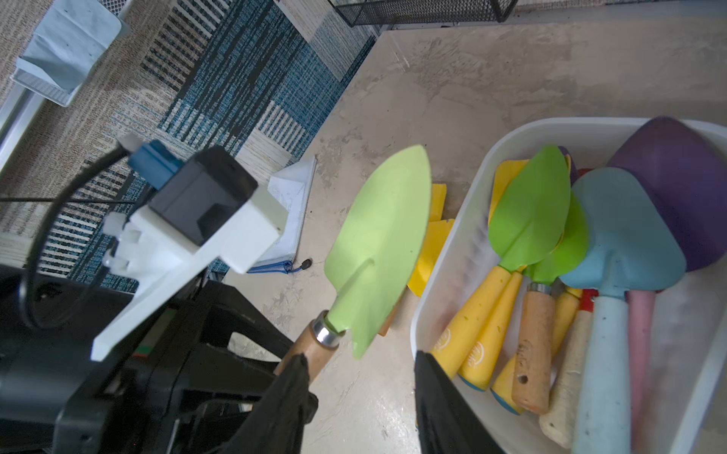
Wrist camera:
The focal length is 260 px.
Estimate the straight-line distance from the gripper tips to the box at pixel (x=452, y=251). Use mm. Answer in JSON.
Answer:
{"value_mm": 178}
